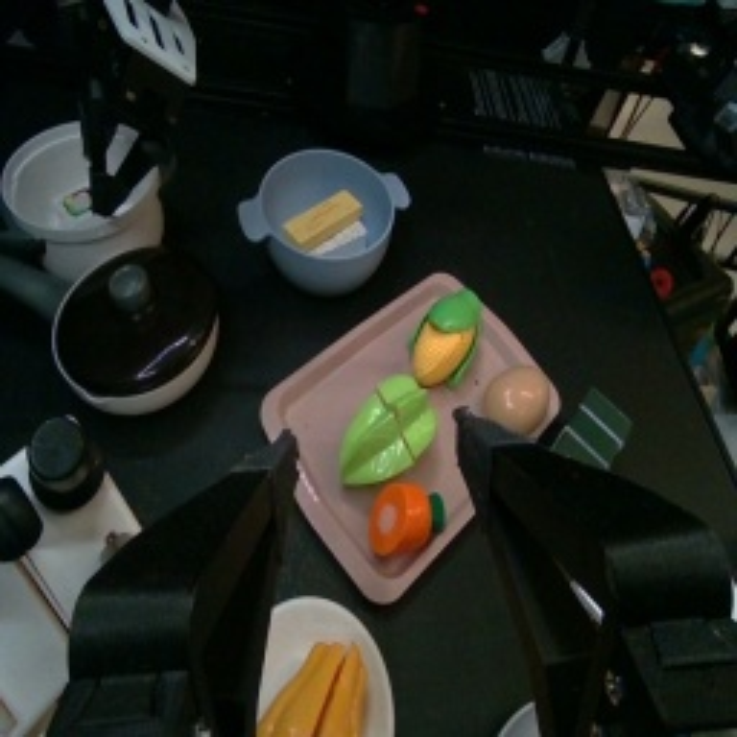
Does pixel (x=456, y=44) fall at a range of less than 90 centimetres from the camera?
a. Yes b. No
a
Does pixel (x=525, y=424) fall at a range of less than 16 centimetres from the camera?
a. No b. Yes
a
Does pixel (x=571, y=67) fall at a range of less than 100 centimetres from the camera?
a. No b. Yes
b
